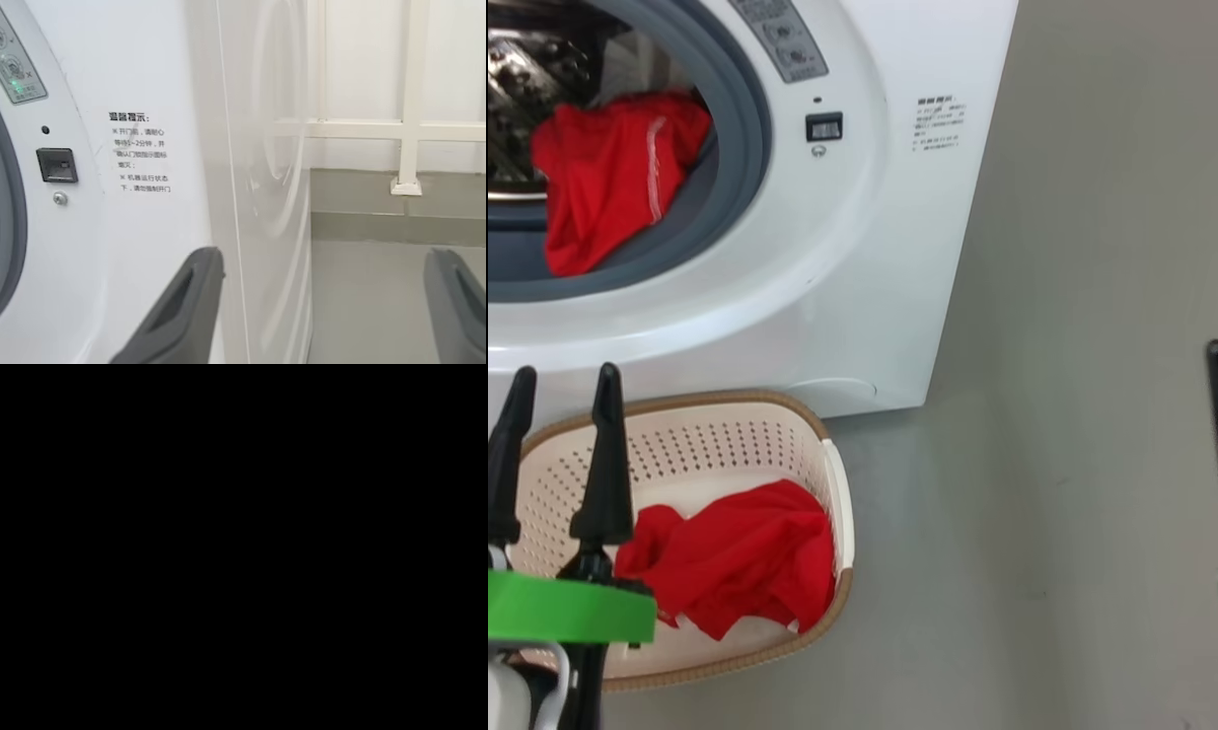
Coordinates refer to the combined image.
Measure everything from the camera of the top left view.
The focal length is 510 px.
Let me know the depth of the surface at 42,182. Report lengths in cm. Its depth is about 31.9 cm.
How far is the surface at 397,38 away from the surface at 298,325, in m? I'd say 0.656 m.
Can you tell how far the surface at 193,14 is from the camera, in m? Roughly 0.247 m from the viewpoint.
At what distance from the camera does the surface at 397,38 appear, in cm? Approximately 100.2 cm.
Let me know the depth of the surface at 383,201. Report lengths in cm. About 102.1 cm.
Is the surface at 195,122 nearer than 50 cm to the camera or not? Yes.
